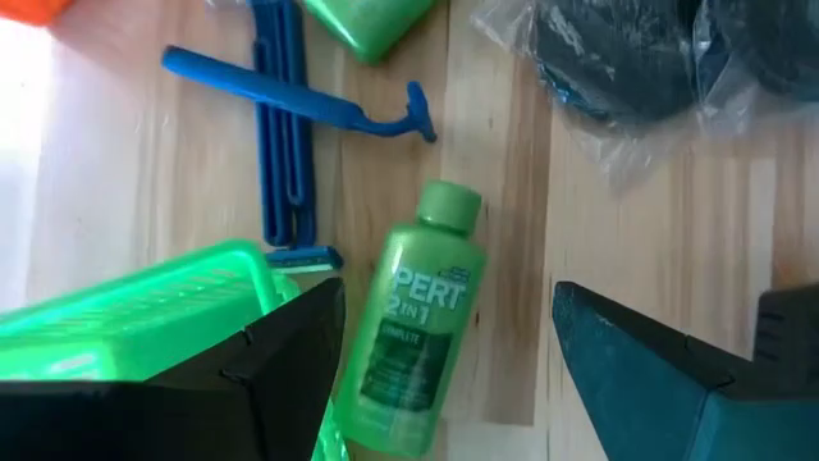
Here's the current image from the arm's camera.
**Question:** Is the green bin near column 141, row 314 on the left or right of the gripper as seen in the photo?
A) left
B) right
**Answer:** A) left

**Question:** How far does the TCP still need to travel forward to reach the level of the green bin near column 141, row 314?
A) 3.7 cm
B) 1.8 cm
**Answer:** A) 3.7 cm

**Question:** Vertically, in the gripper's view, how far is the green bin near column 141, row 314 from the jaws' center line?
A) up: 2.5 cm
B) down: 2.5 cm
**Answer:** B) down: 2.5 cm

